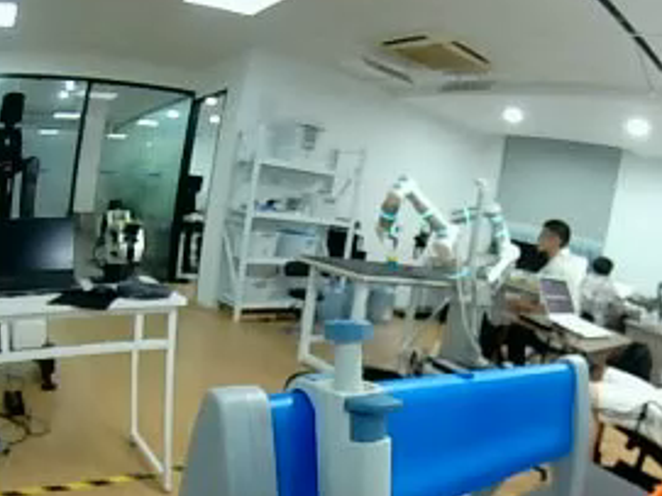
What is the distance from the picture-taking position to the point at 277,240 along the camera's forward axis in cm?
475.5

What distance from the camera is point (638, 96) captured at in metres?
3.504

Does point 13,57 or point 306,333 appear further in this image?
point 13,57

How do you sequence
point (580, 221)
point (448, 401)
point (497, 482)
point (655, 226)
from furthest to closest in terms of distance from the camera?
point (580, 221) → point (655, 226) → point (497, 482) → point (448, 401)

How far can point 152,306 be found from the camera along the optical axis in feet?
5.231

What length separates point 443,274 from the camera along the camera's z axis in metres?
3.468

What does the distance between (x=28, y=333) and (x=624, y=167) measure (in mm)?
5747

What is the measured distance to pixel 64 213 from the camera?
509.5cm

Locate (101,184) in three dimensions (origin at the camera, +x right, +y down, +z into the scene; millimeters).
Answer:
(-2482, -826, 5325)

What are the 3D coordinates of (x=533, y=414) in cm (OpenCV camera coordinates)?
(13.3, 10.4, 30.8)

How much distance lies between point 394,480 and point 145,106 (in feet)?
19.424

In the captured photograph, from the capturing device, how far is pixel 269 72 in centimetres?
476.2

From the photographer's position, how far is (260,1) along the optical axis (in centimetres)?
348.4

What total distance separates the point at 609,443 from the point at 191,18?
4481 mm

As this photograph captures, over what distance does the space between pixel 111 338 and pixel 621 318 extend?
13.589ft

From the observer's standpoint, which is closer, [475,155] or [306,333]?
[306,333]

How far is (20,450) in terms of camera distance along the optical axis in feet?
6.017

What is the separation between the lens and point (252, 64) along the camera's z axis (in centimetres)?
465.1

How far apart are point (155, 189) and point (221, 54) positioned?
1.678 meters

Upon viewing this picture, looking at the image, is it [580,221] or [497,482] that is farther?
[580,221]

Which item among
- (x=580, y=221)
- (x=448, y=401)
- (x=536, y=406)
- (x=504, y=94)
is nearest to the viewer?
(x=448, y=401)

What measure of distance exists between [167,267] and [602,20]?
4.966 metres

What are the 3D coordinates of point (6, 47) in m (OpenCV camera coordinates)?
(-3.250, -2.329, 4.326)
